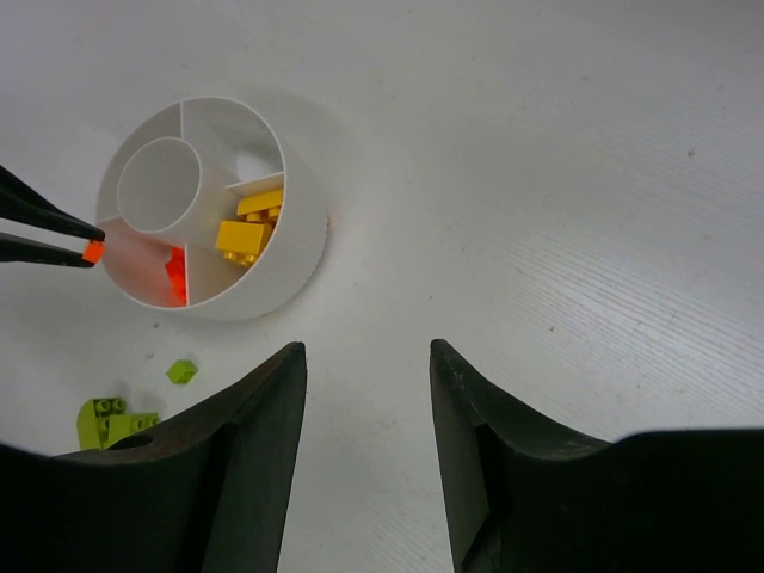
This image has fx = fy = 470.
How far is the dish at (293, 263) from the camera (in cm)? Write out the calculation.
Actual span ≈ 16.0 cm
Edge pixels: (128, 136), (287, 303)
Span in the image = sqrt((287 - 128)^2 + (303 - 136)^2) = 231 px
Distance from the camera = focal length * actual span / span in the image = 470 * 16.0 / 231 = 32.6 cm
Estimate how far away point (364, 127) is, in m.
0.381
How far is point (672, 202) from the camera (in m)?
0.310
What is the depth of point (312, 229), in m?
0.317
